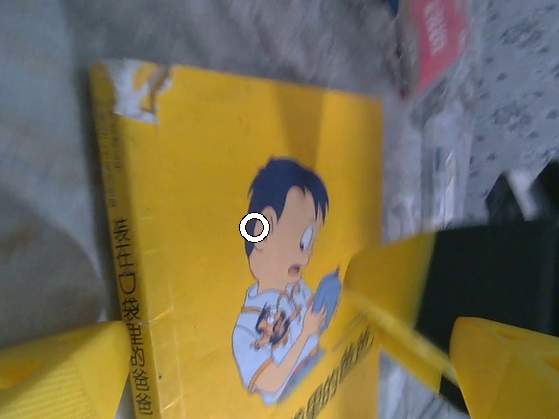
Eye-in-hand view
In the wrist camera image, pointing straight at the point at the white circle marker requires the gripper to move up.
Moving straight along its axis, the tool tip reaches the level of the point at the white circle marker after 4cm.
